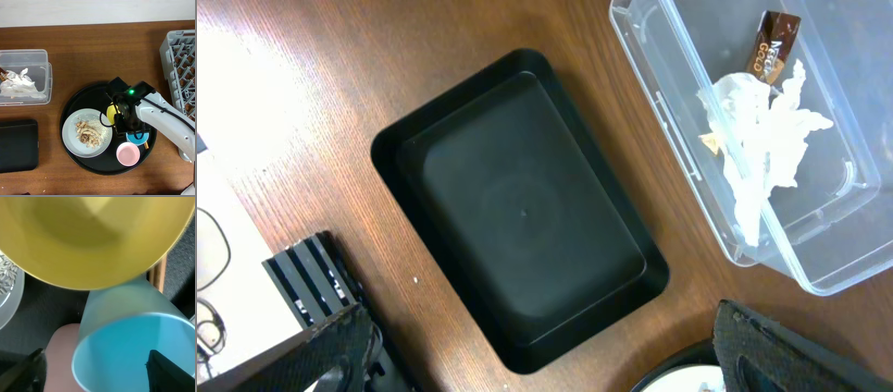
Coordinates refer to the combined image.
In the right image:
Q1. I need to line up with the shallow black tray at 522,207. How far sideways? [cm]
A1. 2.5 left

Q2. How far must the end effector move forward until its tips are level with the shallow black tray at 522,207? [cm] Digits only.
A2. 25.6

